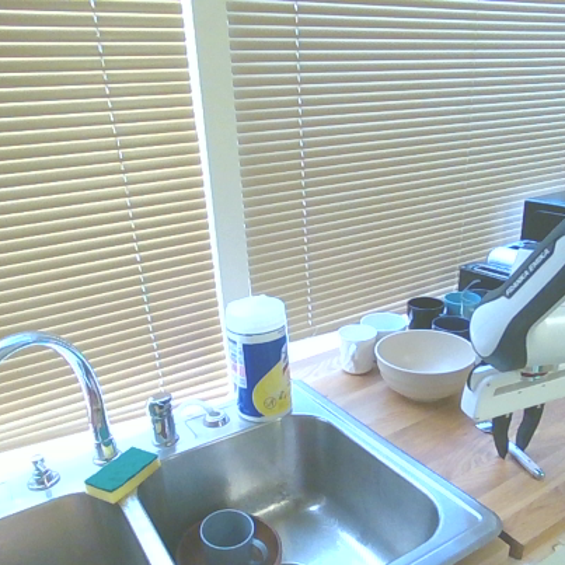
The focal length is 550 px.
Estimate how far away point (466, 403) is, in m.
0.81
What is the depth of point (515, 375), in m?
0.79
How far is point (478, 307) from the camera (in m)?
0.68
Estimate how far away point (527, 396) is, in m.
0.82
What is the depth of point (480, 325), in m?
0.67
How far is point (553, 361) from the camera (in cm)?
66.3
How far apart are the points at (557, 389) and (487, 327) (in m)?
0.27
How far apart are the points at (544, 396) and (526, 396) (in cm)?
3.6
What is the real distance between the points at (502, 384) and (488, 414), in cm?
4.8
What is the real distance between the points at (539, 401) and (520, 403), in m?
0.04
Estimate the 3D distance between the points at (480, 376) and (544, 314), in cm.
20.9
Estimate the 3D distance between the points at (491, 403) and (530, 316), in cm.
24.0
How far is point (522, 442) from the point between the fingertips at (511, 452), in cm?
2.4
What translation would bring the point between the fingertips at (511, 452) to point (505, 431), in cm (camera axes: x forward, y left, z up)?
-4.4, 2.6, 4.2
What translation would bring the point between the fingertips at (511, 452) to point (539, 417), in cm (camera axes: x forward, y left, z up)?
-3.0, -3.2, 6.1
